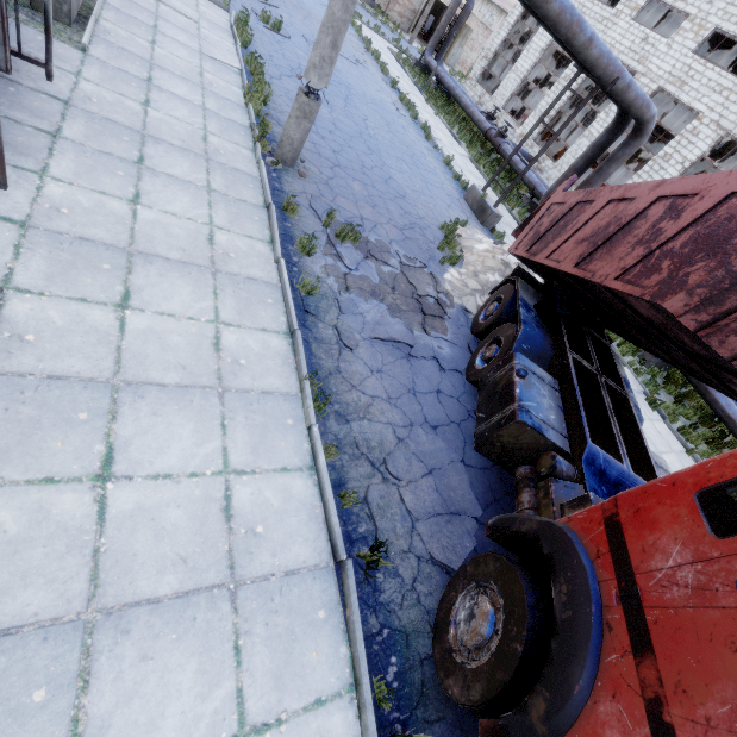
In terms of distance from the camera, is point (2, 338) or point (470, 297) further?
point (470, 297)

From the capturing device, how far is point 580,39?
9562 mm

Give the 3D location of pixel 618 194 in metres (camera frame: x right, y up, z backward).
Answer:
(3.68, 2.56, -5.62)

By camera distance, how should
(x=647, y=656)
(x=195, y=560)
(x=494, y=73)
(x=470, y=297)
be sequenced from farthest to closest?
(x=494, y=73) > (x=470, y=297) > (x=195, y=560) > (x=647, y=656)

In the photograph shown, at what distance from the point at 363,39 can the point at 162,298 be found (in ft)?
86.4

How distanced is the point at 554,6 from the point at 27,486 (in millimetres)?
13019

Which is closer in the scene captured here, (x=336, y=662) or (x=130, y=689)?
(x=130, y=689)

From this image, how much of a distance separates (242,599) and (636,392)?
12.8 metres

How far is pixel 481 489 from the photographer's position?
5.62 m

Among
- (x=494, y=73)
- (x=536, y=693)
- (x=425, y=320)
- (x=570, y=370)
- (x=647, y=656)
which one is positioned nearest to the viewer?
(x=647, y=656)

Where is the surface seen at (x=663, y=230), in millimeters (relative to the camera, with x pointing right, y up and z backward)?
(3259, 1525, -4222)

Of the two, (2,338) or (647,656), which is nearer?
(647,656)

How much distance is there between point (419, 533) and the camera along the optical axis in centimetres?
460

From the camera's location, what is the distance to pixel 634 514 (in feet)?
9.03

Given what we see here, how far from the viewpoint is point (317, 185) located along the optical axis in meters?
8.63

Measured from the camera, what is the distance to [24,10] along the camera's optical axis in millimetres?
6616

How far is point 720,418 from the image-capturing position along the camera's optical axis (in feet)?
40.2

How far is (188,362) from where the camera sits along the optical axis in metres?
4.31

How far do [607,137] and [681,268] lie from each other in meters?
13.2

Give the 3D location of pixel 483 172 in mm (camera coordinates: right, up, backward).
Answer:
(5723, 9747, -18921)

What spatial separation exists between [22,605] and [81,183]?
4930 mm

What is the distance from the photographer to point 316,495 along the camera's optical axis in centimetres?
418

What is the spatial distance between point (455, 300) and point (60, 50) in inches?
336
